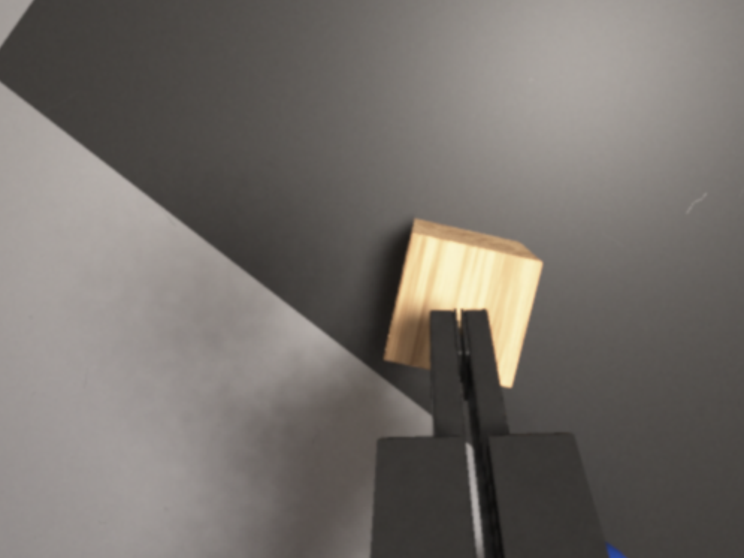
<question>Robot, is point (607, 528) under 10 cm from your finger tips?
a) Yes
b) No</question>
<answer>b</answer>
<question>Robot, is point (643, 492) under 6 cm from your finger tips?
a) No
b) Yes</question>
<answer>a</answer>
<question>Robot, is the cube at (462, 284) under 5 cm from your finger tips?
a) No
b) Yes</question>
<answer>b</answer>
